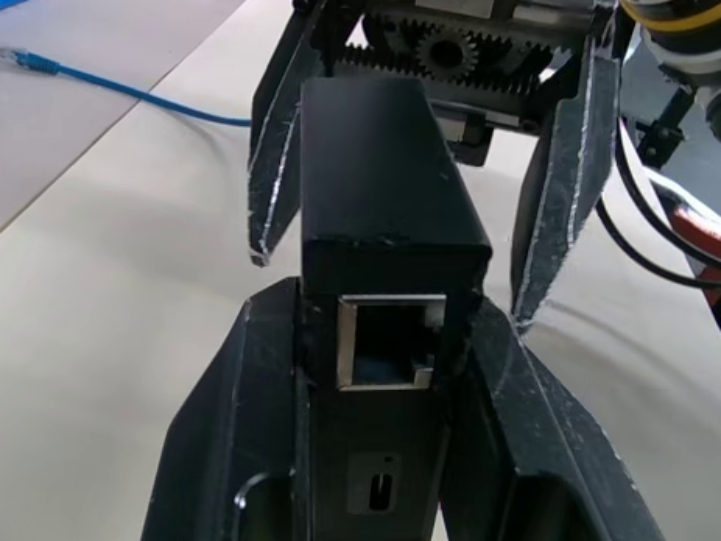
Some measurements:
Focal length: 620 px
**The spot at 344,384 or the spot at 558,192: which one is farther away from the camera?**
the spot at 558,192

**The spot at 150,315 or the spot at 587,16: which one is farther away from the camera?**
the spot at 150,315

**The spot at 376,315 or the spot at 38,315: which one is farther away from the camera?**
the spot at 38,315

